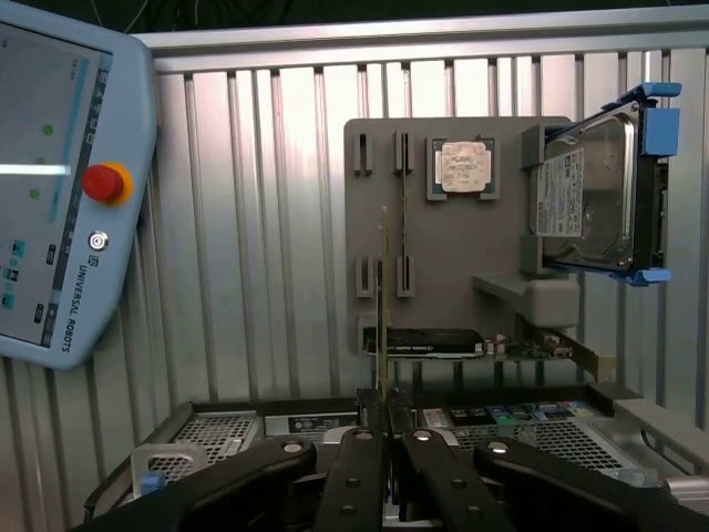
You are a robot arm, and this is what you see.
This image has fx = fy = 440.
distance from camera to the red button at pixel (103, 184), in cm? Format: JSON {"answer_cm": 35}
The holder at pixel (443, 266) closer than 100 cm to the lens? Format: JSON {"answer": true}
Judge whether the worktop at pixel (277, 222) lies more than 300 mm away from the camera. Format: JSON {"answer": true}
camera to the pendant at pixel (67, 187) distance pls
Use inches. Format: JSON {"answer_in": 15}
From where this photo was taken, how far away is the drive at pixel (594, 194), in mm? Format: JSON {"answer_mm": 289}
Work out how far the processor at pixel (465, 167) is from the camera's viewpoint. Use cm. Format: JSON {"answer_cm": 38}
